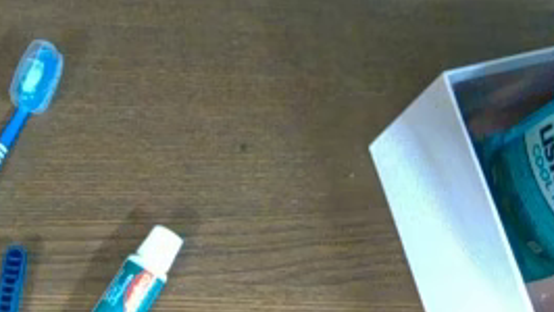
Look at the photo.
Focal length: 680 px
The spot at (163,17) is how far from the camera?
approximately 0.387m
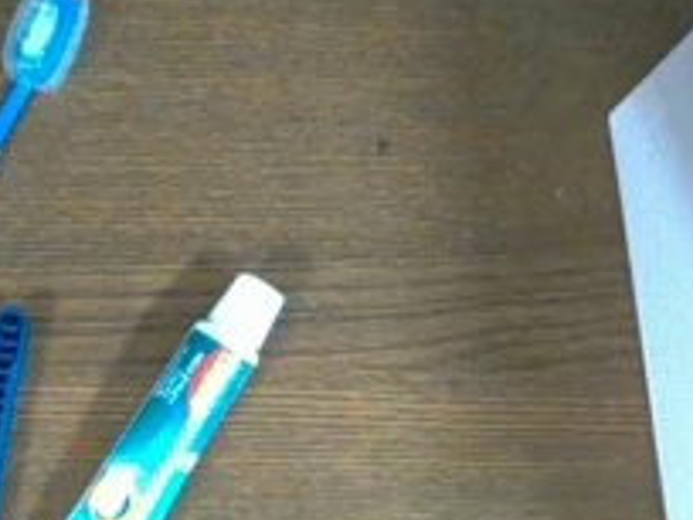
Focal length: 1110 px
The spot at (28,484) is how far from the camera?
approximately 0.328m
